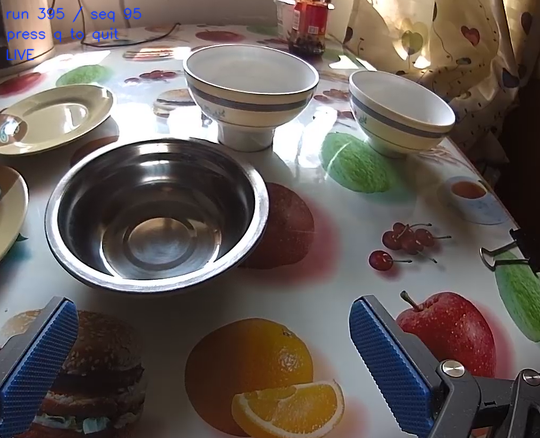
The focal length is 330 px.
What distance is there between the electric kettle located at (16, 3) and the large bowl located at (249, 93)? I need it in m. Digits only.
0.472
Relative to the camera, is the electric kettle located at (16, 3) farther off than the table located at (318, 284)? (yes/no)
Yes.
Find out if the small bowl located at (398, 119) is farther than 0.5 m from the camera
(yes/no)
No.
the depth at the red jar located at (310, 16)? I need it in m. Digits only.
0.459
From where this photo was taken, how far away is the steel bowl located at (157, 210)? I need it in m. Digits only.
0.213
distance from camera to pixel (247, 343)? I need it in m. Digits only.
0.164
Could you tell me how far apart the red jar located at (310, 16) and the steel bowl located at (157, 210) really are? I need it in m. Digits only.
0.433
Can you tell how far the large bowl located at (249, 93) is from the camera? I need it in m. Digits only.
0.213
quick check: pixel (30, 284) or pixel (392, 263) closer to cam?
pixel (30, 284)
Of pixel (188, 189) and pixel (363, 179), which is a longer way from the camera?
pixel (363, 179)
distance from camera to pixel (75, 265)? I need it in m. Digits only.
0.135
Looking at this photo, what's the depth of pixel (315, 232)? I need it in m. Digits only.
0.227
